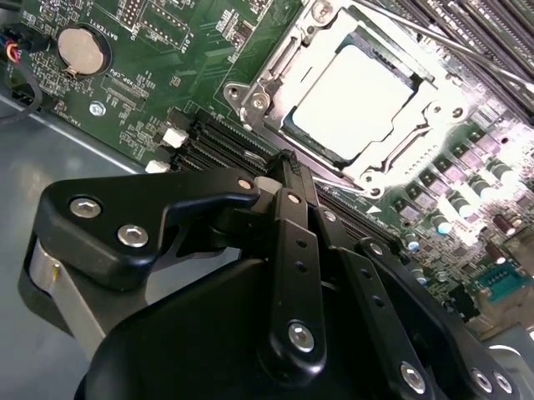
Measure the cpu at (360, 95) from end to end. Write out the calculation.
Real span: about 4.4 cm
Edges: (323, 146), (383, 66)
Span in pixels = sqrt((383 - 323)^2 + (146 - 66)^2) = 100 px
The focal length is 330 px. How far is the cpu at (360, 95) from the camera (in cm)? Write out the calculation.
Depth = focal length * real span / span in pixels = 330 * 4.4 / 100 = 14.5 cm
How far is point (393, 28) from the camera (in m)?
0.141
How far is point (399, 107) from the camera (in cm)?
15.5
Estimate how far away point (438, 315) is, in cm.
9.7
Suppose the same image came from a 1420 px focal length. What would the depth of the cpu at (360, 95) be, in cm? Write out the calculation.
Depth = focal length * real span / span in pixels = 1420 * 4.4 / 100 = 62.5 cm
